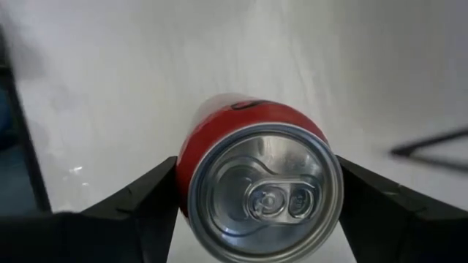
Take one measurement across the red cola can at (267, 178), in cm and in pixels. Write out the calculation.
Physical span ≈ 5.7 cm
Endpoints: (177, 178), (341, 178)
Apparent span = 341 − 177 = 164 px
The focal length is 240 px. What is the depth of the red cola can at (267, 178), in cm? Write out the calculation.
Distance from the camera = focal length × physical span ÷ apparent span = 240 × 5.7 ÷ 164 = 8.3 cm
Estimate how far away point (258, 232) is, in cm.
8.1
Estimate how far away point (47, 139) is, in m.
0.316
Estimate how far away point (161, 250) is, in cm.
7.9
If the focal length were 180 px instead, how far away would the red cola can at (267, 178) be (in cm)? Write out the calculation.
Distance from the camera = focal length × physical span ÷ apparent span = 180 × 5.7 ÷ 164 = 6.3 cm
